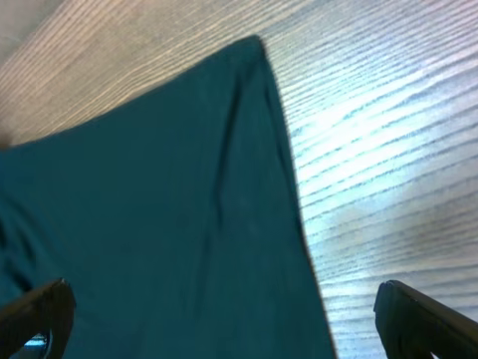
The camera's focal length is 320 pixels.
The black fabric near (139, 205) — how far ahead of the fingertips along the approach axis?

215 mm

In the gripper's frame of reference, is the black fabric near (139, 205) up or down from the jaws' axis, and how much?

91 mm down

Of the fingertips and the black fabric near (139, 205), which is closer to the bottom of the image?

the fingertips

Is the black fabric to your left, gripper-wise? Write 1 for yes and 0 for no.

1

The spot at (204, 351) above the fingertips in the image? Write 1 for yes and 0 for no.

0

